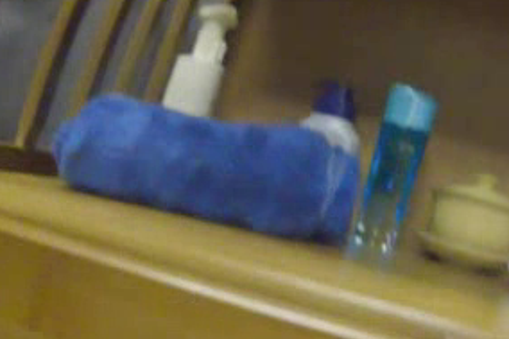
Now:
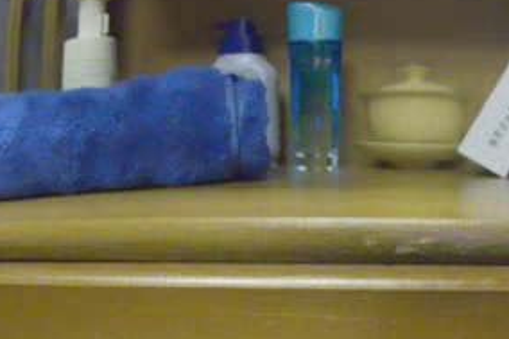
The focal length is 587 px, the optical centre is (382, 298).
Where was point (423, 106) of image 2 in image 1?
[486, 216]
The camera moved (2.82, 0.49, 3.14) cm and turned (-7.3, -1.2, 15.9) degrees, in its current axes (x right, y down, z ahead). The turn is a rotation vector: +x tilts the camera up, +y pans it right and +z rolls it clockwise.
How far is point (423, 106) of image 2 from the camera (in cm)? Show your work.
In image 1: (486, 216)
Lens distortion: too large to triangulate
Depth by eye ≈ 37.8 cm
